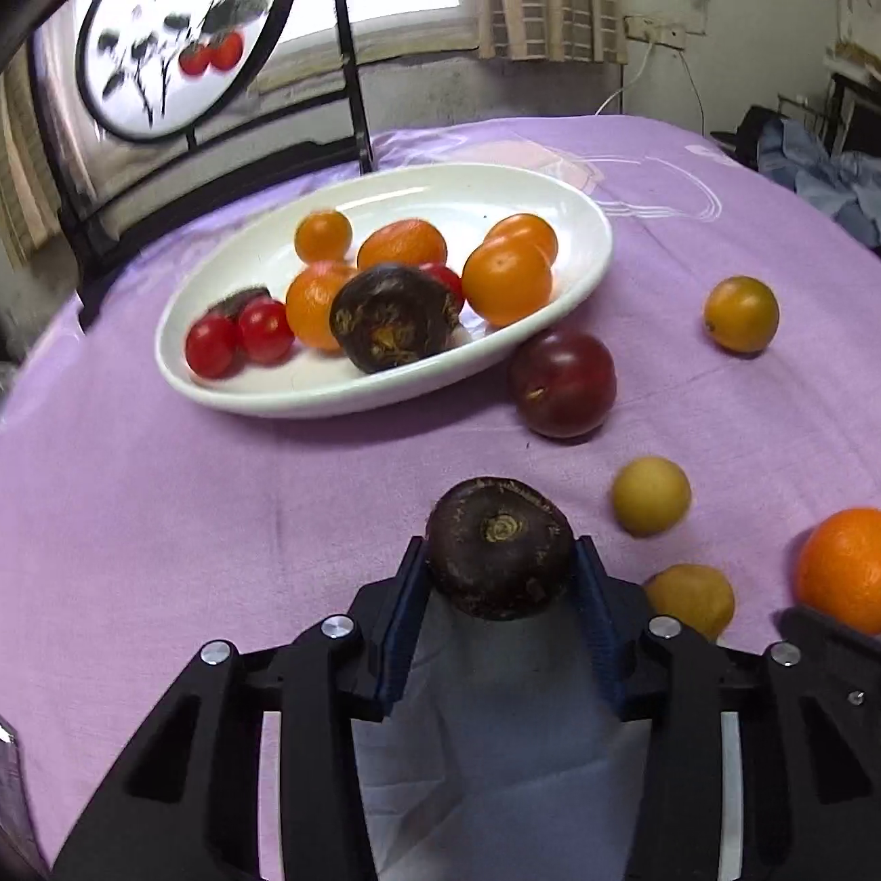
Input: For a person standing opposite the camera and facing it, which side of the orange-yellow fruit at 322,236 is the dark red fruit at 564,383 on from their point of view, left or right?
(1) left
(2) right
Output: (1)
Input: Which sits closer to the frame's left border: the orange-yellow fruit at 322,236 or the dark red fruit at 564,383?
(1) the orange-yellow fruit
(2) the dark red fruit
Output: (1)
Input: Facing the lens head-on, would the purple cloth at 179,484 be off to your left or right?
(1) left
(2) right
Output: (2)
